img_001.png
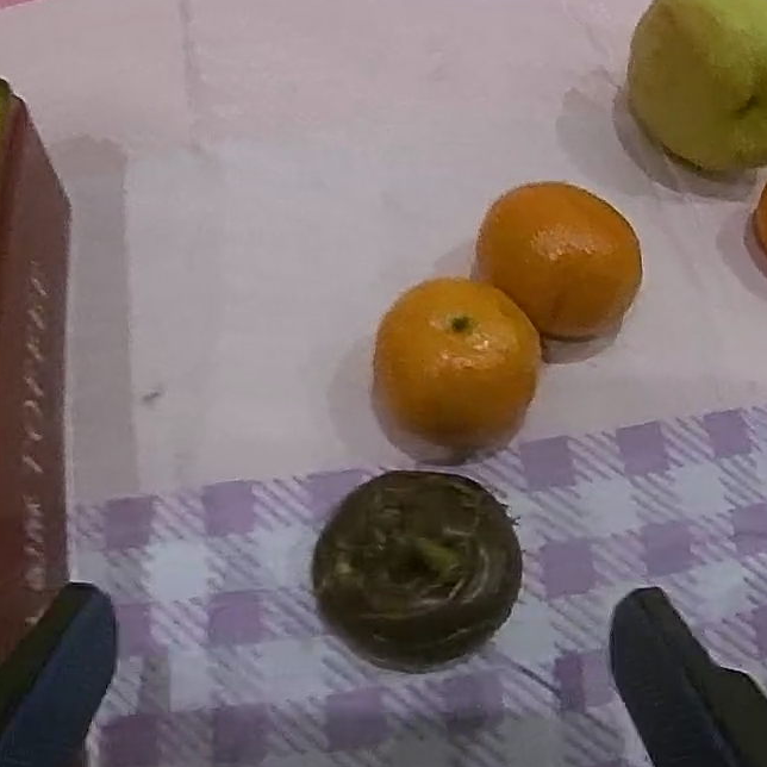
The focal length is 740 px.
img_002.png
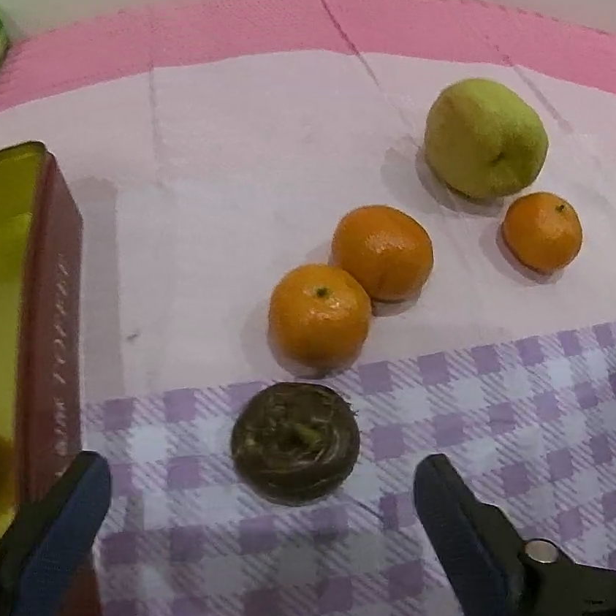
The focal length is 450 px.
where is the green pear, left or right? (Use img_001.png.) Right.
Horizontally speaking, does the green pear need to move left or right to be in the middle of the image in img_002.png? Left.
